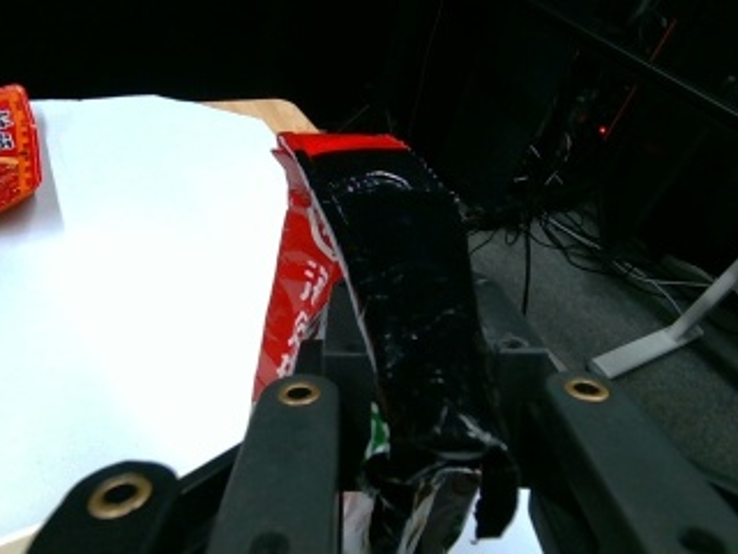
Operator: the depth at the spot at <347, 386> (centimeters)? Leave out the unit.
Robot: 7.7
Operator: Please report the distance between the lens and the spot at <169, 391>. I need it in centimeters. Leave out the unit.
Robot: 32.3
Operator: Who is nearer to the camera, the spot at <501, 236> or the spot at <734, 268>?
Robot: spot at <734, 268>
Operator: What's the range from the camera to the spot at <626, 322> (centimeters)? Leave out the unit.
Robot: 159.7
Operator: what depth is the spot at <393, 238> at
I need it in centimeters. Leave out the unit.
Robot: 9.4
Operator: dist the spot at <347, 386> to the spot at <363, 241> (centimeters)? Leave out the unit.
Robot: 2.8
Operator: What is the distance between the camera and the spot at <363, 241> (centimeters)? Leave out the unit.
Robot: 9.3
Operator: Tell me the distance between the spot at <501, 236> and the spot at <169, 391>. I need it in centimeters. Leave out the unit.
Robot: 157.7
